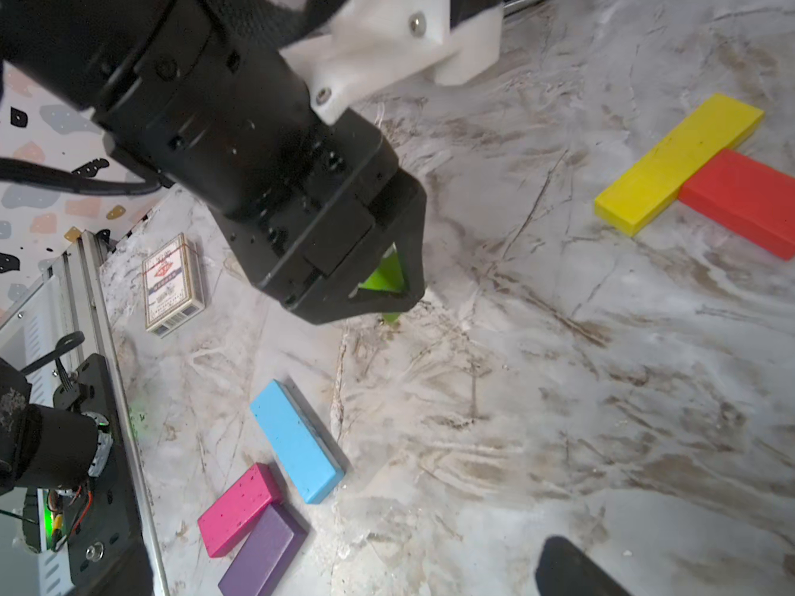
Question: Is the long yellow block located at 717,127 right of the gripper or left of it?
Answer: right

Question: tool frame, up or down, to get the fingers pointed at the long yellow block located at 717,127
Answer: up

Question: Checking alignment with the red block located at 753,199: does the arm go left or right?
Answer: right

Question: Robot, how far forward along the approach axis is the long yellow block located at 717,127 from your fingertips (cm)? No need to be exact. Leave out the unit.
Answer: 19

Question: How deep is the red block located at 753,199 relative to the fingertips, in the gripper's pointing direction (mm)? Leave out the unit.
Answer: 156

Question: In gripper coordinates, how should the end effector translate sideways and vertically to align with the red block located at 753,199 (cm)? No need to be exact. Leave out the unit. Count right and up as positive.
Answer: [21, 5]

